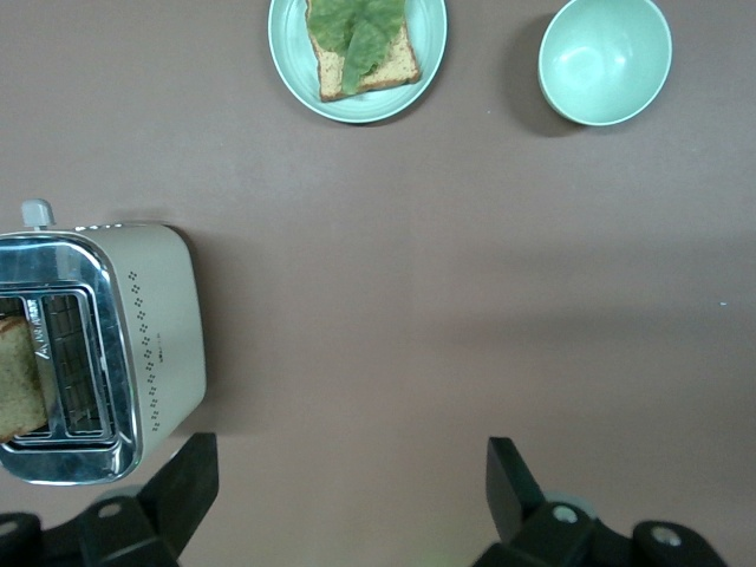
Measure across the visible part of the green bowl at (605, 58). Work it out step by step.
Physical span ≈ 13.1 cm
Edge pixels: (539, 62), (670, 62)
Span in pixels = 670 − 539 = 131 px
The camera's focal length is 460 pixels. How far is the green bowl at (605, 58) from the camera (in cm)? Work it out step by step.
Distance from the camera = focal length × physical span / span in pixels = 460 × 13.1 / 131 = 46.0 cm
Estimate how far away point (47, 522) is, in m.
0.663
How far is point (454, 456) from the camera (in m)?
0.620
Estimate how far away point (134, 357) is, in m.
0.436
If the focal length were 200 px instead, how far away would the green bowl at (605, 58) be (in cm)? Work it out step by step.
Distance from the camera = focal length × physical span / span in pixels = 200 × 13.1 / 131 = 20.0 cm
